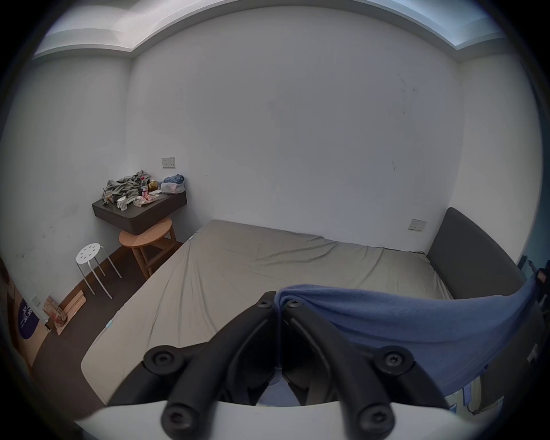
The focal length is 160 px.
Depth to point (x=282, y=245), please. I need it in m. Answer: 1.123 m.
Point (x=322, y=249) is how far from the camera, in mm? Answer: 1116 mm.
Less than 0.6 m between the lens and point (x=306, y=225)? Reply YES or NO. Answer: NO.
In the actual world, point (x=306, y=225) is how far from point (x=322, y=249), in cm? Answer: 22.4 cm.
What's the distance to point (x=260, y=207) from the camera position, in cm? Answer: 125.4 cm.
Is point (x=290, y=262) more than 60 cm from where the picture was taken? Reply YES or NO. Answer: YES.
